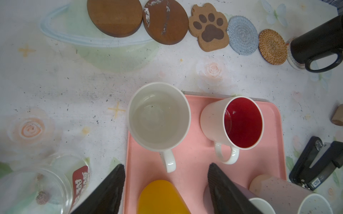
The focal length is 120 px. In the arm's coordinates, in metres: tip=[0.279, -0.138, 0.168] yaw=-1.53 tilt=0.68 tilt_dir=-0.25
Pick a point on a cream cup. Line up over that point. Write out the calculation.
Cream cup: at (159, 114)
Where the gripper would land: (148, 145)
Offset right in the picture: about 0.020 m
Offset up in the picture: about 0.055 m
Picture right, in the arm's axes = (cos(yaw), sin(yaw)) = (cos(-1.53), sin(-1.53)) = (0.041, -0.999)
Picture up, in the arm's axes = (-sin(yaw), cos(yaw)) = (0.999, 0.041)
Move = offset right * picture right + offset up * picture up = 0.020 * (0.041, -0.999) + 0.055 * (0.999, 0.041) = (0.056, -0.018) m
New position = tip + move = (0.279, -0.138) + (0.056, -0.018) = (0.335, -0.156) m
Length of the move = sqrt(0.056^2 + (-0.018)^2) = 0.059 m
Lined up before the move (within 0.02 m)? 0.059 >= 0.02, so no
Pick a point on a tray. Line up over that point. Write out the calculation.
Tray: at (194, 157)
Where the gripper would land: (148, 145)
Offset right in the picture: about 0.100 m
Offset up in the picture: about -0.029 m
Picture right, in the arm's axes = (cos(yaw), sin(yaw)) = (cos(-1.53), sin(-1.53)) = (0.041, -0.999)
Picture up, in the arm's axes = (-sin(yaw), cos(yaw)) = (0.999, 0.041)
Move = offset right * picture right + offset up * picture up = 0.100 * (0.041, -0.999) + (-0.029) * (0.999, 0.041) = (-0.025, -0.101) m
New position = tip + move = (0.279, -0.138) + (-0.025, -0.101) = (0.254, -0.239) m
Length of the move = sqrt((-0.025)^2 + (-0.101)^2) = 0.104 m
Lined up before the move (within 0.02 m)? 0.104 >= 0.02, so no
